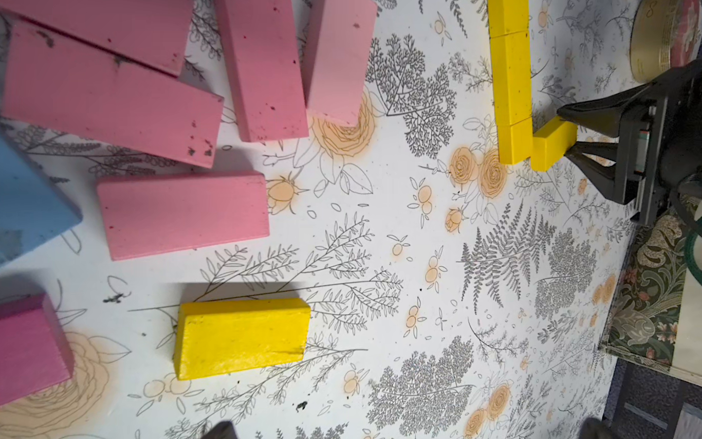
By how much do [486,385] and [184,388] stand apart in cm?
28.1

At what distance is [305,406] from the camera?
0.221 metres

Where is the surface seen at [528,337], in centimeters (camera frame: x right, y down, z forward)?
(20.3, 12.6, 36.3)

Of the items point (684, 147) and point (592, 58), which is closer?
point (684, 147)

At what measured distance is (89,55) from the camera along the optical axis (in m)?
0.134

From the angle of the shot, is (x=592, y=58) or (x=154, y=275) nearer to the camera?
(x=154, y=275)

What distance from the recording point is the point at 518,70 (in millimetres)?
253

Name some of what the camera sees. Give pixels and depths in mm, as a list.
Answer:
- loose yellow block (240, 337): 177 mm
- pink blocks (257, 60): 161 mm
- short yellow block (553, 145): 292 mm

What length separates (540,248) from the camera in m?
0.346

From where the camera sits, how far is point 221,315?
171mm

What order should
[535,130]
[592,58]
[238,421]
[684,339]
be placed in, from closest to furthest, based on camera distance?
[238,421], [535,130], [592,58], [684,339]

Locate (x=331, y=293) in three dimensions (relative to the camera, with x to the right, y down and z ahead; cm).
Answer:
(-1.0, 4.3, 21.8)

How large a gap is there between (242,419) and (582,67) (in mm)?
407

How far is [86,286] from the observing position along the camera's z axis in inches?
6.17

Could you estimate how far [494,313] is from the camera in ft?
1.049

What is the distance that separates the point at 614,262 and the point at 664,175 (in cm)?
32.6

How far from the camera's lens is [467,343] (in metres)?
0.303

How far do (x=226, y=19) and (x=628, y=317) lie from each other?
61.7 cm
